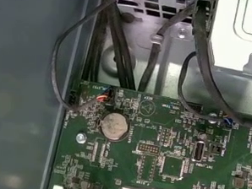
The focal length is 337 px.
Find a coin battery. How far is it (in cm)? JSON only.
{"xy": [111, 122], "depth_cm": 25.0}
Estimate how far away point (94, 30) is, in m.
0.27
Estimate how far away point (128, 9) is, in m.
0.26
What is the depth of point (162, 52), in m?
0.27
